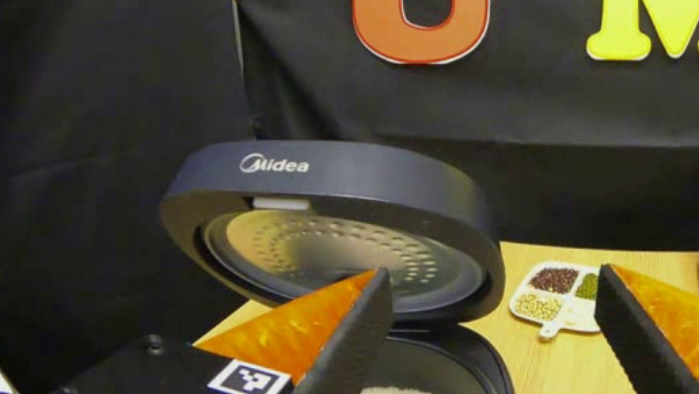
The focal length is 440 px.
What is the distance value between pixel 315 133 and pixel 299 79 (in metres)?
0.14

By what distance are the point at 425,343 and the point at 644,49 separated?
0.63m

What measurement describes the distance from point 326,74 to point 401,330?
25.22 inches

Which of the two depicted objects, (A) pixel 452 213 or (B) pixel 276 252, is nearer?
(A) pixel 452 213

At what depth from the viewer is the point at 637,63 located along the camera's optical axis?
57.6 cm

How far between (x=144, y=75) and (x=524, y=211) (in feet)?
2.65

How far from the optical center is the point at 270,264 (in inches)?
13.47

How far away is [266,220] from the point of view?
282 millimetres

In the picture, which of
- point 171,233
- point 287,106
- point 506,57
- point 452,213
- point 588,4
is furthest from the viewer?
point 287,106

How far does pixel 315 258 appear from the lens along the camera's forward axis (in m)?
0.32

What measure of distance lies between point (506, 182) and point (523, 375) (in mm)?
430

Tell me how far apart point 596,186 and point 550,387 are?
44.1cm

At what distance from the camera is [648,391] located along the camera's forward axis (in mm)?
85

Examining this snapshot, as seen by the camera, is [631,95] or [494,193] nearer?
[631,95]

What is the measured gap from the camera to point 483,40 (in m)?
0.69

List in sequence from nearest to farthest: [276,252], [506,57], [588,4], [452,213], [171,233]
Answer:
[452,213], [171,233], [276,252], [588,4], [506,57]

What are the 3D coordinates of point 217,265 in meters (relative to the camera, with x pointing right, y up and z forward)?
(-0.107, -0.065, 0.331)

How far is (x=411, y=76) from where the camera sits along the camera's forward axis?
2.595 ft

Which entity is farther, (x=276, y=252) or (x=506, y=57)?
(x=506, y=57)

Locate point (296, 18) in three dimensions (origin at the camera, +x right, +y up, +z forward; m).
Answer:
(-0.131, 0.403, 0.835)

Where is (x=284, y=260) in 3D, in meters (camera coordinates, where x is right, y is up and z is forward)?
(-0.053, -0.056, 0.334)

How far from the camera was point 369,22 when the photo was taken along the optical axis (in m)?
0.78

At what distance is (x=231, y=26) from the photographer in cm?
87.0
